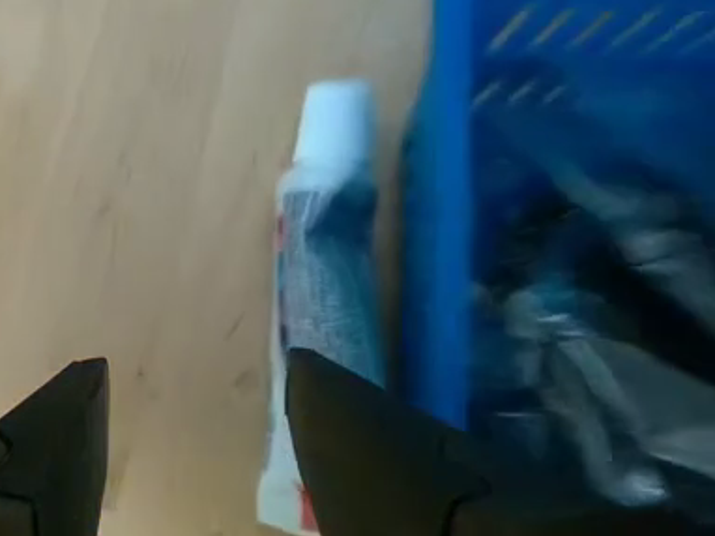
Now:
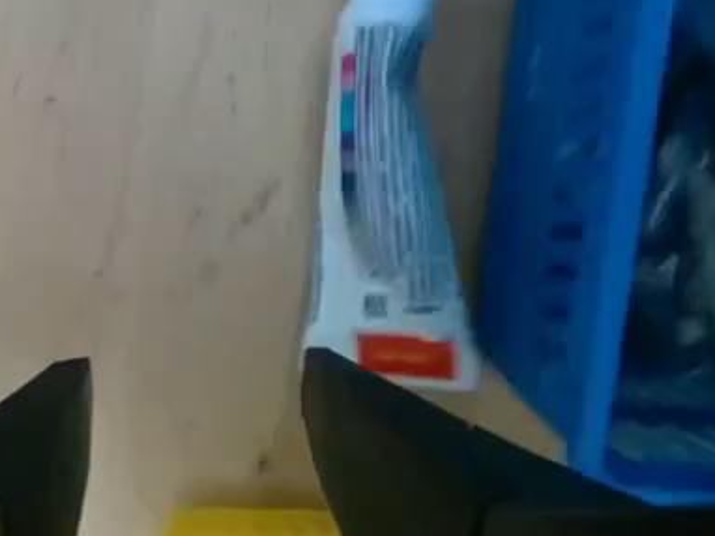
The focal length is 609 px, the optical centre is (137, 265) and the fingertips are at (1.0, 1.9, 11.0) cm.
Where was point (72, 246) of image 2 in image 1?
[112, 347]
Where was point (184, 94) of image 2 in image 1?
[227, 217]
